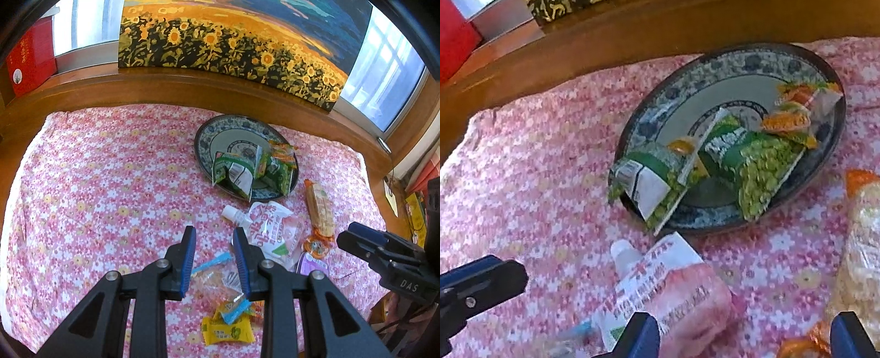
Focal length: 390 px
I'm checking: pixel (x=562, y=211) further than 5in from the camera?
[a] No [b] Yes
b

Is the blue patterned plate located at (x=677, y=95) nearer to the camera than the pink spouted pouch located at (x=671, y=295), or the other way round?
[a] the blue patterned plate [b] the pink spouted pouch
b

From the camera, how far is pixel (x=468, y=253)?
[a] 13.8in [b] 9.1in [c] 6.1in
a

